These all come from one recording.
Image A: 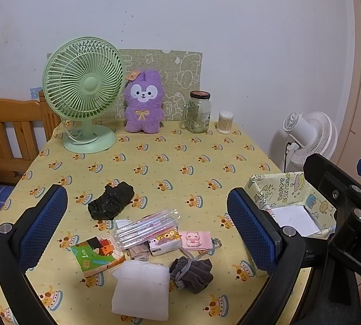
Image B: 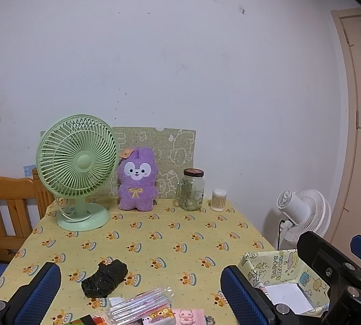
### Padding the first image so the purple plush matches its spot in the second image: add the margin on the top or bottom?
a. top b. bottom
a.

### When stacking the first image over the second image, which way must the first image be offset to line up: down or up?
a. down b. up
a.

